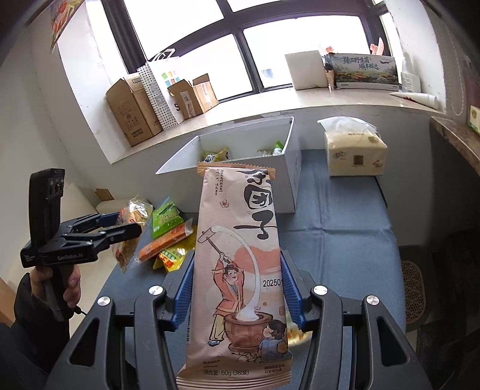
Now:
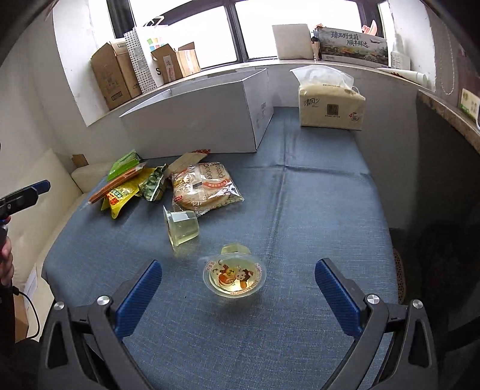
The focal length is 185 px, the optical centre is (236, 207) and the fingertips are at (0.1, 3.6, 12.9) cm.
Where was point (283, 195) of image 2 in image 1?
[324, 261]
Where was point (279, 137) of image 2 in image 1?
[313, 193]
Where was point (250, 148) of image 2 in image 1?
[289, 209]
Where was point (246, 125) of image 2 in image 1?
[287, 192]
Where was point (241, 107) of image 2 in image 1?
[283, 177]
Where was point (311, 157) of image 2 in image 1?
[343, 216]
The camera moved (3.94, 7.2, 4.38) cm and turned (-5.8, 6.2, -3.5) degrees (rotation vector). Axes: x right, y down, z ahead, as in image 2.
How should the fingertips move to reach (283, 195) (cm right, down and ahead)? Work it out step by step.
Same point in image 1: (324, 261)
Lens distortion: too large to triangulate
Depth by eye ≈ 21.1 cm
Right of the camera ≈ 5.5 cm
Down from the camera ≈ -1.5 cm
Offset = (right, down, depth) − fingertips = (5.5, -1.5, 21.1) − (0.1, 3.6, 12.9) = (5.4, -5.1, 8.2) cm
Would closing now pinch that exact spot? no
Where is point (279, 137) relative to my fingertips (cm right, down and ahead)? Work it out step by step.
Same point in image 1: (313, 193)
Lens distortion: too large to triangulate
Depth by eye ≈ 31.2 cm
Right of the camera ≈ 7.8 cm
Down from the camera ≈ -12.7 cm
Offset = (right, down, depth) − fingertips = (7.8, -12.7, 31.2) − (0.1, 3.6, 12.9) = (7.7, -16.3, 18.3) cm
Would closing now pinch that exact spot? no
